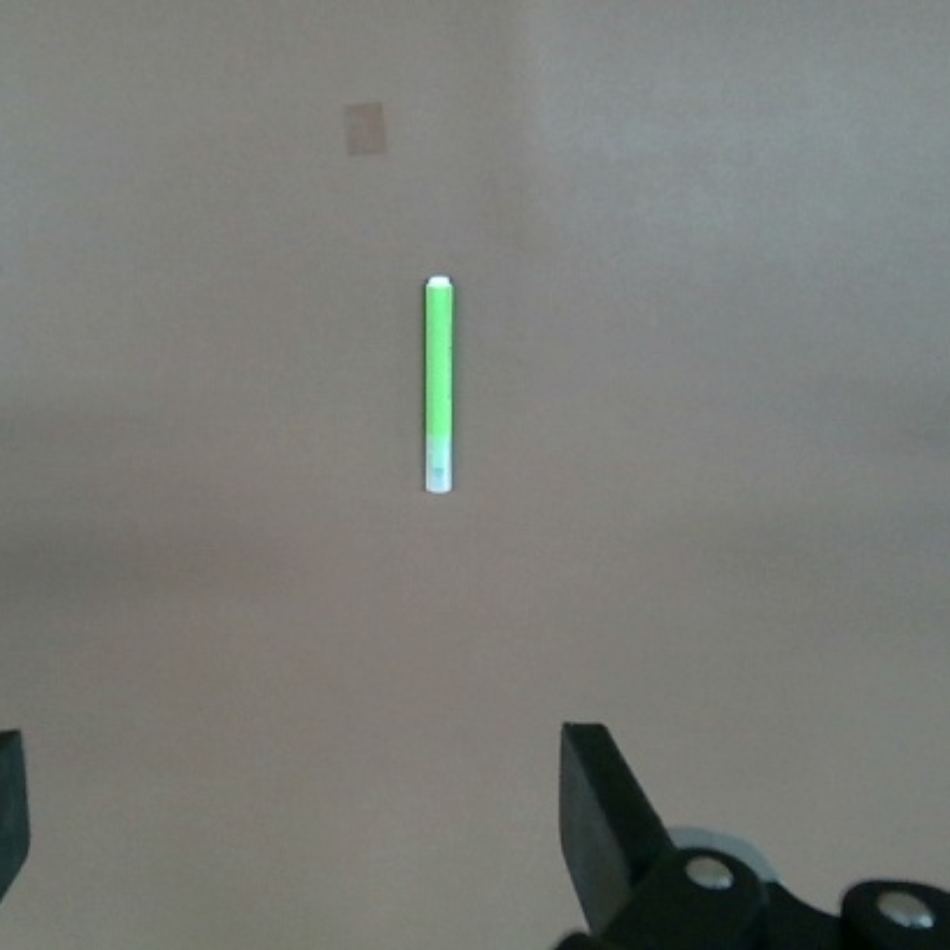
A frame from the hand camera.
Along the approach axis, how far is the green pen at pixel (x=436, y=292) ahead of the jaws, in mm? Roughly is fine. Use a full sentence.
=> Depth-wise, along the approach, the green pen at pixel (x=436, y=292) lies in front of the fingers by 390 mm.
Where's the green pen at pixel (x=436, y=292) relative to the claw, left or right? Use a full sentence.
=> The green pen at pixel (x=436, y=292) is positioned to the gripper's right.
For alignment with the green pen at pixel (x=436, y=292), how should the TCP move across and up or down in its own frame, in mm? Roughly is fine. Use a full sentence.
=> Aligning the claw with the green pen at pixel (x=436, y=292) in the end effector's frame takes 59 mm right and 94 mm up.
